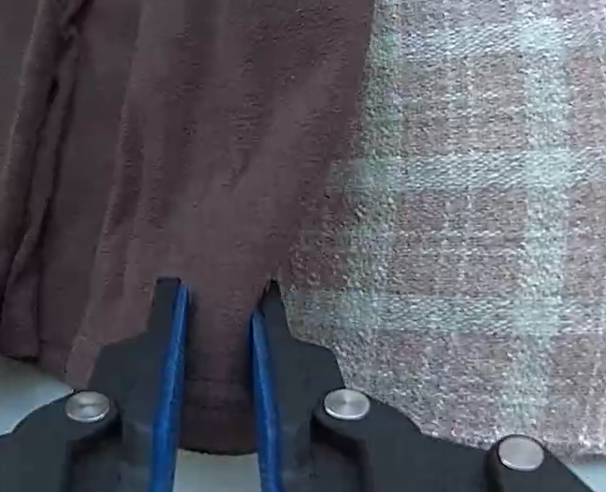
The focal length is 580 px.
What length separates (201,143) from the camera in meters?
0.147

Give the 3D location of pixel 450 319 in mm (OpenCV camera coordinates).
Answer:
(38, 20, 146)

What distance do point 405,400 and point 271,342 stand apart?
5.9cm

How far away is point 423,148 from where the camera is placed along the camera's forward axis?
153 millimetres

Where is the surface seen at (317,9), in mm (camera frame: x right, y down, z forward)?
(5, -60, 140)

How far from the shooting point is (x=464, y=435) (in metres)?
0.138

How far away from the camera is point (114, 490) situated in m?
0.068

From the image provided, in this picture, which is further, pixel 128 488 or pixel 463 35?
pixel 463 35

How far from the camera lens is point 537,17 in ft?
0.464

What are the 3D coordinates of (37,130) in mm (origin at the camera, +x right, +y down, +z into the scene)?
(-100, -42, 198)

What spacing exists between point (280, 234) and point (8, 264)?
12.1 cm

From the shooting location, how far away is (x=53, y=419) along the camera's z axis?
0.074m

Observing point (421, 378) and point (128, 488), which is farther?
point (421, 378)

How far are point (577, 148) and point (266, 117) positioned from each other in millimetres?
80

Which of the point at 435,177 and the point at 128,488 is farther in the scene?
the point at 435,177

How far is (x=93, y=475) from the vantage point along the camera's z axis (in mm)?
70

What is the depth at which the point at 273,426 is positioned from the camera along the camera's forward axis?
8.3cm

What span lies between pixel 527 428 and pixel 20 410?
0.594ft

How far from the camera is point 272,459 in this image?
0.253 ft

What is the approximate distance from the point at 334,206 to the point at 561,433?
0.088 meters

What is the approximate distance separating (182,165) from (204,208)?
0.054 ft
